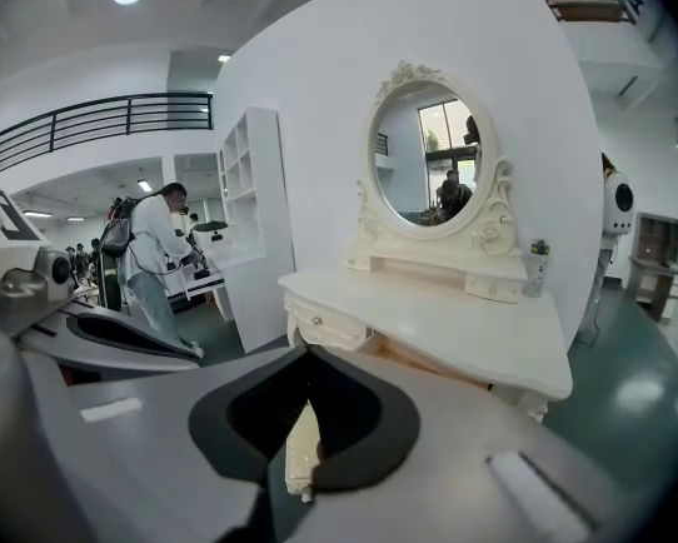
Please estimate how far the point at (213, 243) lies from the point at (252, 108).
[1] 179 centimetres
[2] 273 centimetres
1
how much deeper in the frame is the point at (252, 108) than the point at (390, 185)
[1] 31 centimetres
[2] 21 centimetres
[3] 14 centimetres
2
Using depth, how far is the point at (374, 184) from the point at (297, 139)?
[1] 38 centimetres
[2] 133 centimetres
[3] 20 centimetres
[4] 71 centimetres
4
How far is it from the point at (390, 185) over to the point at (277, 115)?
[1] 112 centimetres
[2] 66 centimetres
1
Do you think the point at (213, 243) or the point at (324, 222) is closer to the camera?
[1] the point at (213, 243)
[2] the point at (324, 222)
2
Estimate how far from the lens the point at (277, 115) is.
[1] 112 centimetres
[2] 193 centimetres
1
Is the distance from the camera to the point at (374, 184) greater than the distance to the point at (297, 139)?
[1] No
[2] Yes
1
